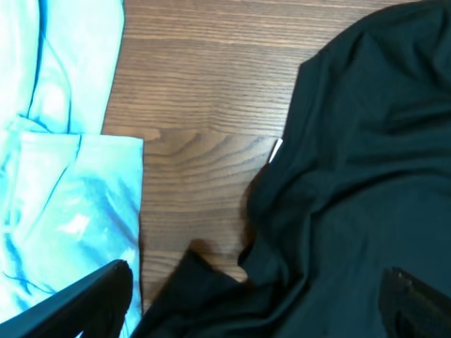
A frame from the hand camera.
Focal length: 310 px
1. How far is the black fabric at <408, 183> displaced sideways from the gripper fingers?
right: 15.4 centimeters
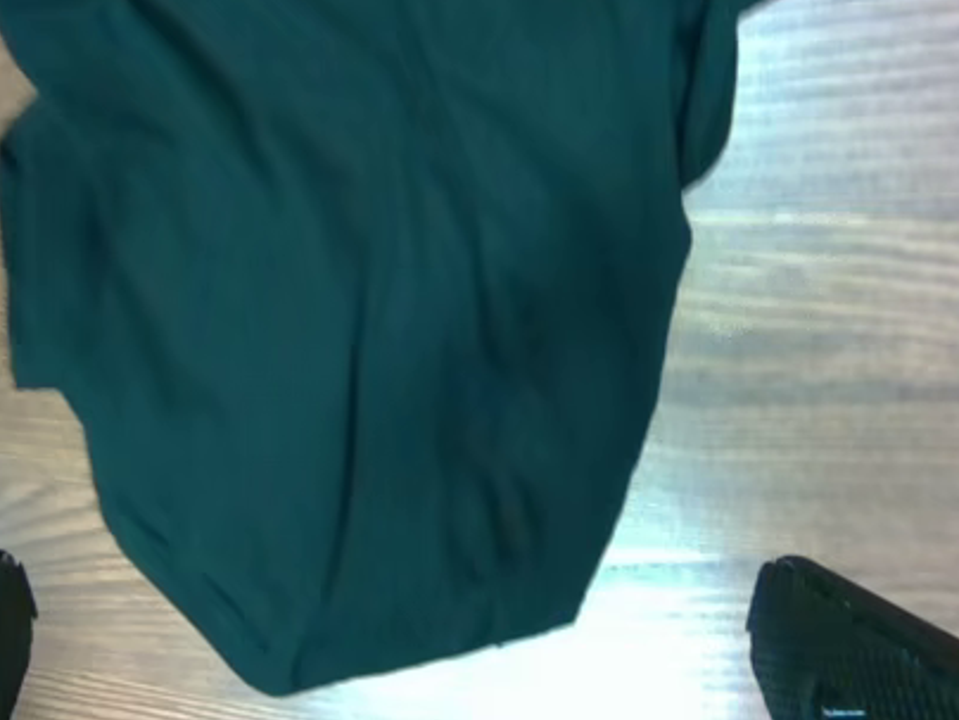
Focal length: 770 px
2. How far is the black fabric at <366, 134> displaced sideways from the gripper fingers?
left: 1.4 centimeters
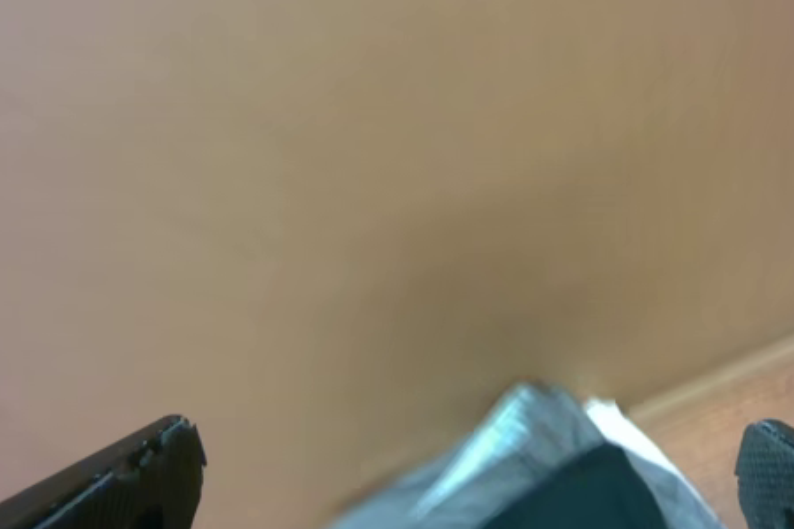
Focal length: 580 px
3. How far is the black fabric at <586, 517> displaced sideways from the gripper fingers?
right: 8.5 centimeters
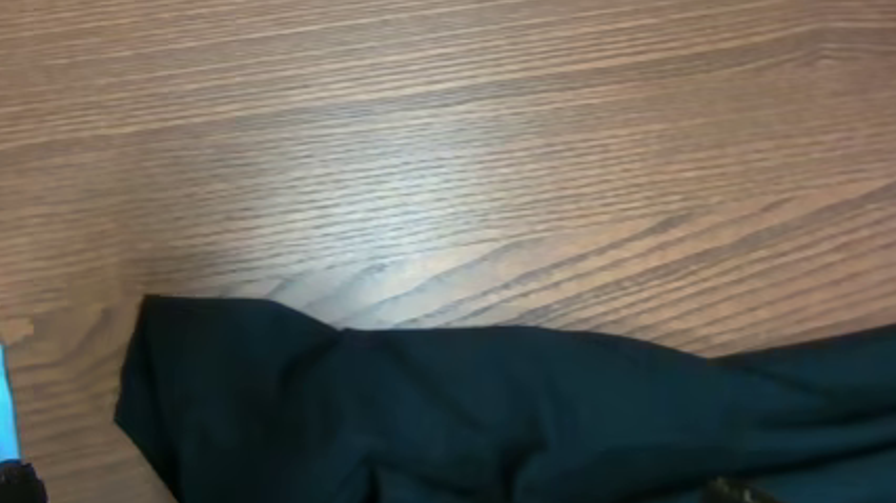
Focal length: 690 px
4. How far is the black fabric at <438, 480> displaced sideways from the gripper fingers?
right: 3.6 centimeters
